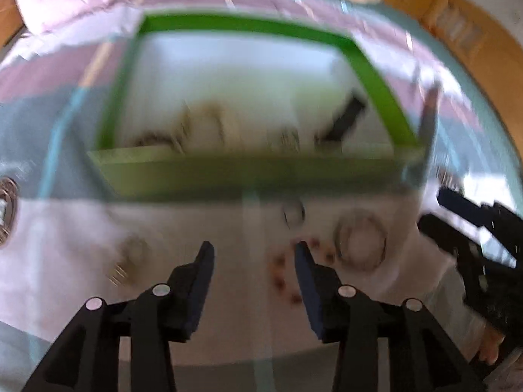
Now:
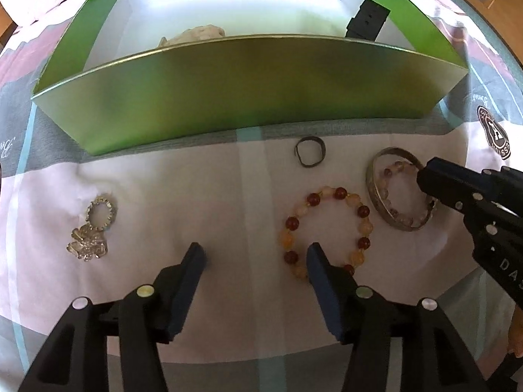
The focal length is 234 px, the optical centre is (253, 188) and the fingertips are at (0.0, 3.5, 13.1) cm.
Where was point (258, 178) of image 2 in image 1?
[255, 230]
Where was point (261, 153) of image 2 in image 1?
[258, 214]
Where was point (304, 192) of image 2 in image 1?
[288, 243]
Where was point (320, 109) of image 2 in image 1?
[304, 183]
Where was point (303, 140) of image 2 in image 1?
[289, 206]
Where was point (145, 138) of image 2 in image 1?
[168, 191]
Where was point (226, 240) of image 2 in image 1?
[231, 273]
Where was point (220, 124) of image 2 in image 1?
[227, 185]
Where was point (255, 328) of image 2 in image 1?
[251, 336]
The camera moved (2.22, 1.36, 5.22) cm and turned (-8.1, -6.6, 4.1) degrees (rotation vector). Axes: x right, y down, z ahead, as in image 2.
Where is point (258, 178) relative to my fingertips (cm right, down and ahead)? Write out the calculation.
In image 1: (255, 230)
Lens distortion: small
Corrected for the turn = (255, 230) rotated by (8.1, 6.6, -4.1) degrees = (284, 195)
Parallax in x = 284 - 258 = 26 px
Pixels from centre = 284 - 253 = 31 px
Depth = (focal length × move right - pixels from centre × move ahead) / parallax = (234 × 2.22 - 31 × 5.22) / 26 = (519.48 - 161.82) / 26 = 357.66 / 26 = 13.8 cm
Right of the camera = (x - centre x) × depth / focal length = (258 - 253) × 13.8 / 234 = 0.3 cm
Down from the camera = (y - centre y) × depth / focal length = (178 - 188) × 13.8 / 234 = -0.6 cm
Offset = (right, down, depth) - fingertips = (0.3, -0.6, 13.8) - (0.0, 3.5, 13.1) = (0.3, -4.1, 0.7) cm
Would the fingertips close on that exact spot? no
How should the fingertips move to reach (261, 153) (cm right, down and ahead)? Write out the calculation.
In image 1: (258, 214)
Lens distortion: small
Corrected for the turn = (258, 214) rotated by (8.1, 6.6, -4.1) degrees = (286, 179)
Parallax in y = 179 - 153 = 26 px
Pixels from centre = 179 - 188 = -9 px
Depth = (focal length × move down - pixels from centre × move ahead) / parallax = (234 × 1.36 - (-9) × 5.22) / 26 = (318.24 - (-46.98)) / 26 = 365.22 / 26 = 14.0 cm
Right of the camera = (x - centre x) × depth / focal length = (261 - 253) × 14.0 / 234 = 0.5 cm
Down from the camera = (y - centre y) × depth / focal length = (153 - 188) × 14.0 / 234 = -2.1 cm
Offset = (right, down, depth) - fingertips = (0.5, -2.1, 14.0) - (0.0, 3.5, 13.1) = (0.5, -5.6, 0.9) cm
Would the fingertips close on that exact spot? no
